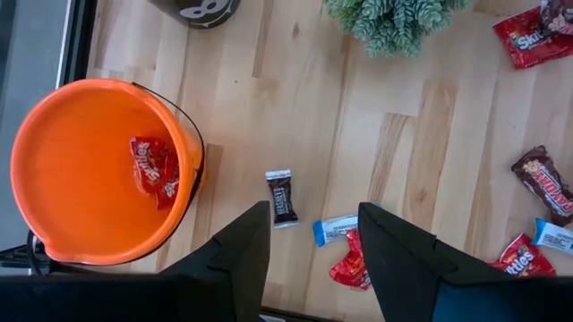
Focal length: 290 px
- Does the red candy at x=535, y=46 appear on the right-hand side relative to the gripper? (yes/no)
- Yes.
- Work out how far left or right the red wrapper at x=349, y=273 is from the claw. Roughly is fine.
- 6 cm right.
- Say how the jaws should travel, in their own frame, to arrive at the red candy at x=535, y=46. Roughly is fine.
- The gripper should go 29 cm right, 7 cm up and 28 cm forward.
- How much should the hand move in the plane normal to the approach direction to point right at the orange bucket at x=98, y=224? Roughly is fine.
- Shift 21 cm left and 11 cm down.
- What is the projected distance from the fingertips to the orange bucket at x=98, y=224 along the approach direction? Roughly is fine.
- Something like 16 cm.
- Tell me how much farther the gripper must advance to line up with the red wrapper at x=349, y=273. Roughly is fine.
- Roughly 19 cm.
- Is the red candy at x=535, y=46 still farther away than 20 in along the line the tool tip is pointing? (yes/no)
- No.
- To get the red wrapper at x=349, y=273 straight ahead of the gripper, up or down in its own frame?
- It's down in the gripper's frame.
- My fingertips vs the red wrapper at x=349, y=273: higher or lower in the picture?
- The fingertips are higher in the picture.
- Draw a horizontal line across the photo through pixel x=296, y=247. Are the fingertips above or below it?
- In the photo, the fingertips are above pixel x=296, y=247.
